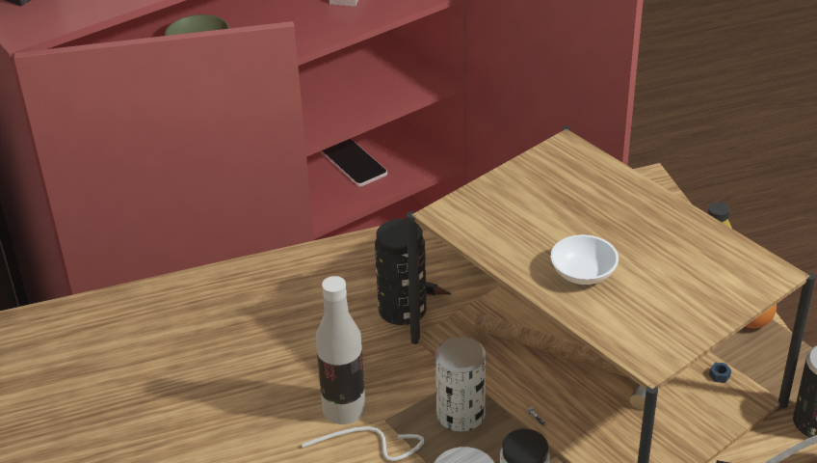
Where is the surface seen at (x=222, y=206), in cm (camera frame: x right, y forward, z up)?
(-31.9, 234.3, 4.2)

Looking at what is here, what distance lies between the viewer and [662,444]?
1820 millimetres

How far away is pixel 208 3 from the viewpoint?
2.603 m

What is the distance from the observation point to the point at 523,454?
169.4cm

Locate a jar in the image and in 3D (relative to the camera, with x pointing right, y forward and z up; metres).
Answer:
(397, 272), at (-0.016, 1.946, -0.058)

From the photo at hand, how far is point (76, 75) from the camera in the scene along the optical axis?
6.999ft

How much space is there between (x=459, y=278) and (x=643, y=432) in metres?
0.538

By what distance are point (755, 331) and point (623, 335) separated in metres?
0.415

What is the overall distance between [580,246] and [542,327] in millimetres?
267

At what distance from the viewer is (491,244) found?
179.0cm

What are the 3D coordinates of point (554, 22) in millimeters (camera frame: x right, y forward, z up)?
(258, 2422, 369)

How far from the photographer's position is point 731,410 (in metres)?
1.862

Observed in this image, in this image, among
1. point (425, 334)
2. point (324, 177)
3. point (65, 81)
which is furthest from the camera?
point (324, 177)

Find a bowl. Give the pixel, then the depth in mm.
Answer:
[584,258], 1757 mm

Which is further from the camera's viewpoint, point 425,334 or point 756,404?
point 425,334

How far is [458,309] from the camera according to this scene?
6.705 feet

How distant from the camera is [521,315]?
6.616 feet

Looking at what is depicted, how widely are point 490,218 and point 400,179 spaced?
1011 mm

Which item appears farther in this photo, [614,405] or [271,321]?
[271,321]
